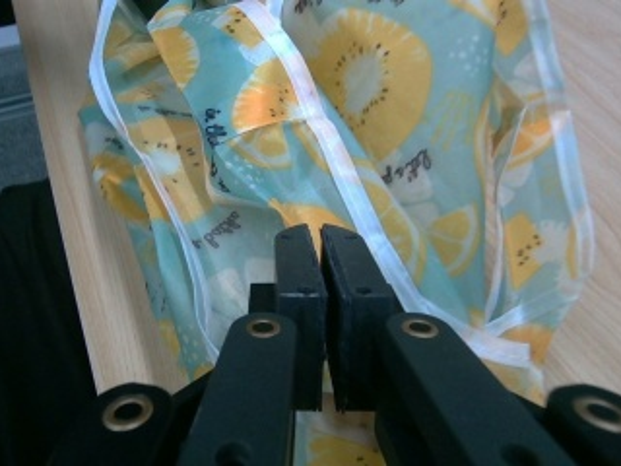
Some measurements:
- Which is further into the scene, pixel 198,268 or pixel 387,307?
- Pixel 198,268
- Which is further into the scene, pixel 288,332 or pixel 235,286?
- Pixel 235,286
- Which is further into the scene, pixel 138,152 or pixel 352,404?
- Pixel 138,152
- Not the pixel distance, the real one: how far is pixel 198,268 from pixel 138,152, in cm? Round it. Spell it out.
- Five centimetres
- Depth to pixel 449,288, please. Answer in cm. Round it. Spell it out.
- Fourteen centimetres
